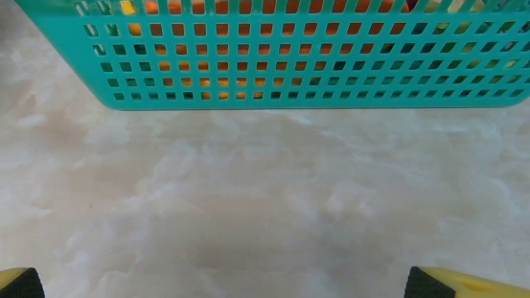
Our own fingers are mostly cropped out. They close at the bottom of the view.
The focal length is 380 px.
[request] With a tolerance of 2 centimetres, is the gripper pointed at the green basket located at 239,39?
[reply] no
